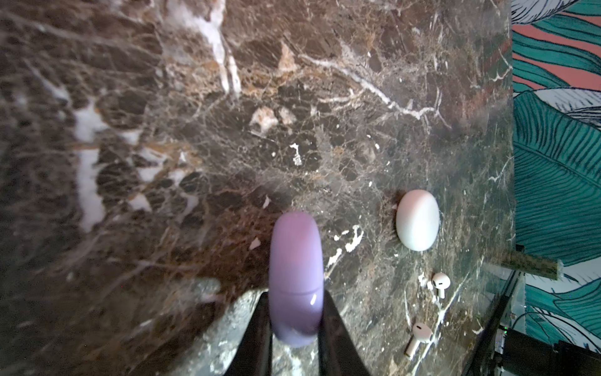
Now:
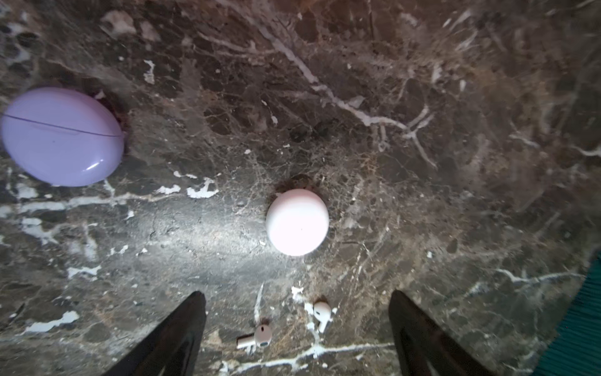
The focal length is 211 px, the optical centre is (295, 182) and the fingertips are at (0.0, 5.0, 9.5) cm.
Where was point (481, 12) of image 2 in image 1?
[440, 12]
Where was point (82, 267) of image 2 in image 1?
out of view
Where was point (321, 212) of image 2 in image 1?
[434, 201]
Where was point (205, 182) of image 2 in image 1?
[354, 230]
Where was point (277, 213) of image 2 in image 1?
[412, 221]
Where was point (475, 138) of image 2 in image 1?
[459, 97]
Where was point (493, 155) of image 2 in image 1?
[468, 104]
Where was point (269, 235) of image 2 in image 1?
[409, 243]
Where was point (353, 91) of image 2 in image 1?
[407, 97]
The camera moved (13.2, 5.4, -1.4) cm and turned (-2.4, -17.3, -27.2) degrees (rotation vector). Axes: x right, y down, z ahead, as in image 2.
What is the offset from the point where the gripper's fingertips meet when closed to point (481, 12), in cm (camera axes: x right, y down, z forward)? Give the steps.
Match in image 1: (440, 12)
Lens distortion: small
Without the rotation = (440, 12) rotated by (2.4, 17.3, 27.2) degrees = (680, 66)
Parallax in x = 680 − 481 = 199 px
Pixels from centre = 680 − 295 = 385 px
Depth = (focal length × move right − pixels from centre × move ahead) ÷ parallax = (211 × 13.2 − 385 × (-1.4)) ÷ 199 = (2785.2 − (-539)) ÷ 199 = 3324.2 ÷ 199 = 16.7 cm
Right of the camera ≈ 14.8 cm
Down from the camera ≈ -12.6 cm
From the fingertips = (right, down, depth) − fingertips = (14.8, -12.6, 16.7) − (0.0, 5.0, 9.5) = (14.8, -17.6, 7.2) cm
Between the fingers? no
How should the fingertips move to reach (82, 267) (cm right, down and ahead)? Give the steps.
Match in image 1: out of view, so can't triangulate
Depth ≈ 14.6 cm
Right of the camera ≈ -14.7 cm
Down from the camera ≈ 5.5 cm
From the fingertips = (right, down, depth) − fingertips = (-14.7, 5.5, 14.6) − (0.0, 5.0, 9.5) = (-14.7, 0.5, 5.1) cm
Between the fingers? no
